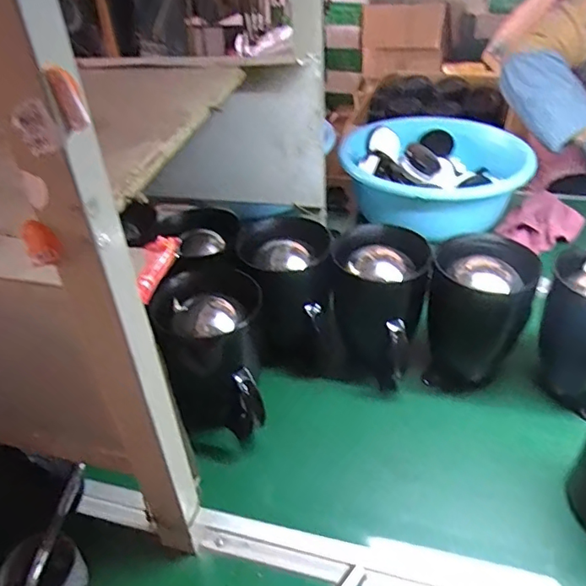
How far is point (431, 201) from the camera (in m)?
0.957
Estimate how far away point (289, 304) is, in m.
0.671
